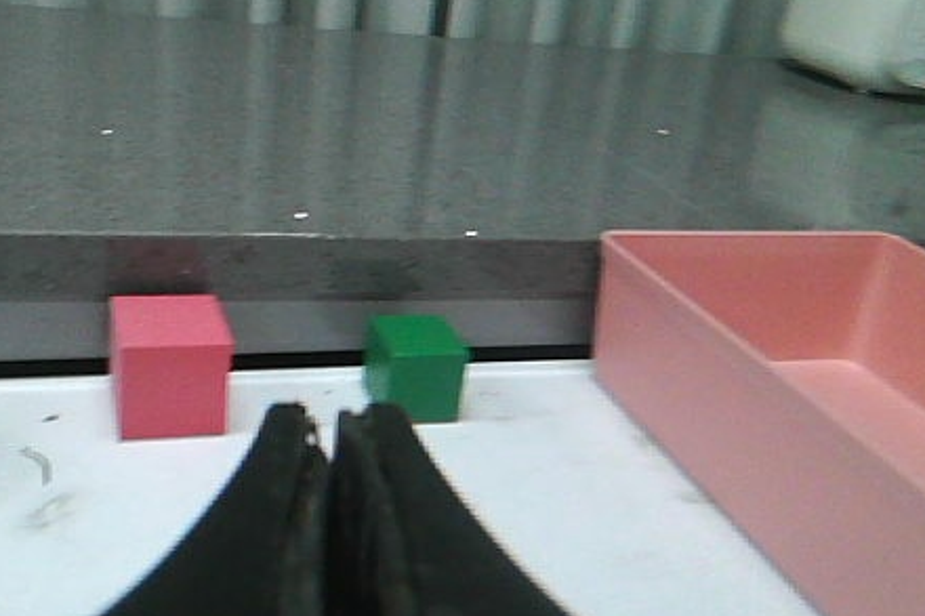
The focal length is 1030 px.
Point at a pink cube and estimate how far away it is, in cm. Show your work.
Location: (169, 341)
Edges: (169, 297), (174, 436)
Apparent span = √((174 − 169)² + (436 − 297)²) = 139 px
True span ≈ 7.8 cm
Distance = focal length × true span ÷ apparent span = 1030 × 7.8 ÷ 139 = 57.8 cm
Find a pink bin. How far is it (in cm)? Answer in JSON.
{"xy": [823, 375], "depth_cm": 73.6}
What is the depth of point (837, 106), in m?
1.176
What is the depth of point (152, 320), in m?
0.571
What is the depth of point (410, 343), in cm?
60.4
